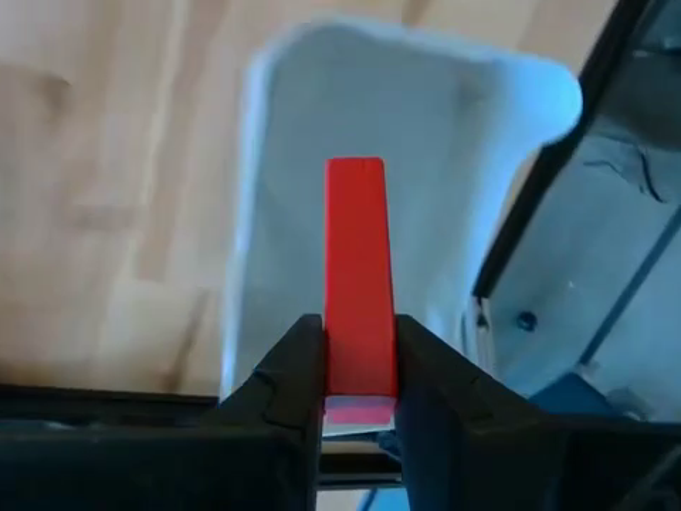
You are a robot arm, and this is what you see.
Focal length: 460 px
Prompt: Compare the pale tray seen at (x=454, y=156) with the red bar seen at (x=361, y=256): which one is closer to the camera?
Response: the red bar

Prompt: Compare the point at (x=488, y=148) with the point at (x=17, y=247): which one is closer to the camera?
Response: the point at (x=17, y=247)

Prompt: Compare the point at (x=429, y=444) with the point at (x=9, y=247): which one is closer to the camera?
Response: the point at (x=429, y=444)

